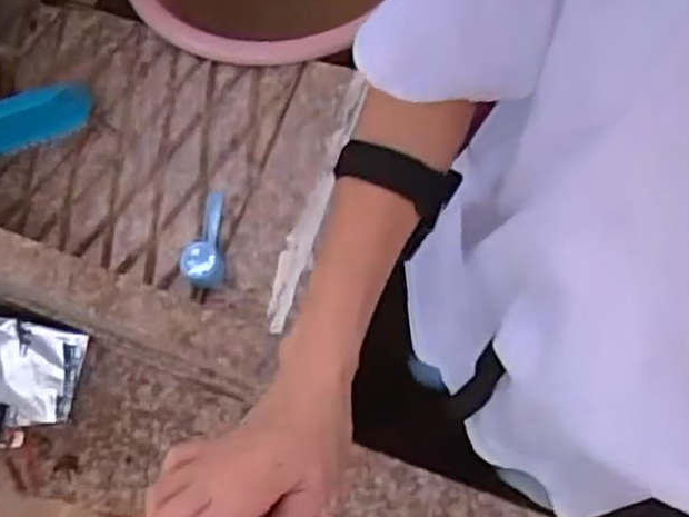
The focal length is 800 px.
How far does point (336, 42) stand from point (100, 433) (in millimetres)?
487

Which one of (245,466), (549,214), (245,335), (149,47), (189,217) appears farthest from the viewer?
(149,47)

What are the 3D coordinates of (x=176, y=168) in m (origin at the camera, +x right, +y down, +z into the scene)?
(-0.163, -0.087, 0.763)

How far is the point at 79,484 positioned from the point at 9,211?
306 millimetres

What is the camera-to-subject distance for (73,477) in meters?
0.86

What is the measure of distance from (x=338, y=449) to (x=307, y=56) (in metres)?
0.45

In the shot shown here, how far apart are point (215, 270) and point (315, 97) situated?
194 millimetres

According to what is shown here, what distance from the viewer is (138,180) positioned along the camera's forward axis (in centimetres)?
76.0

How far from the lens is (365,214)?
472 millimetres

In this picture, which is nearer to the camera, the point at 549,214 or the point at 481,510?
the point at 549,214

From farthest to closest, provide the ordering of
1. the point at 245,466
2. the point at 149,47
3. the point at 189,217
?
the point at 149,47 → the point at 189,217 → the point at 245,466

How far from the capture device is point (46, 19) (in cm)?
82.6

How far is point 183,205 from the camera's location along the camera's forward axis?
740 millimetres

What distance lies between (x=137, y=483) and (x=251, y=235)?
1.082ft

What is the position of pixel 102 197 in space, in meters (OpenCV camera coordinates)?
(-0.234, -0.059, 0.761)

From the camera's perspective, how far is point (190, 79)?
2.599 ft

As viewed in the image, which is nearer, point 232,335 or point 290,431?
point 290,431

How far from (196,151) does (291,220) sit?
126 millimetres

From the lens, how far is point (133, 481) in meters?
0.86

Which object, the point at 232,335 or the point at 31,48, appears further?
the point at 31,48

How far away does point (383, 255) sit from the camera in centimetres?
47.8

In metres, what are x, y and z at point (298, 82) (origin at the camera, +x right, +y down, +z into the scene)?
(-0.045, -0.170, 0.770)

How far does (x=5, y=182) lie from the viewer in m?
0.77
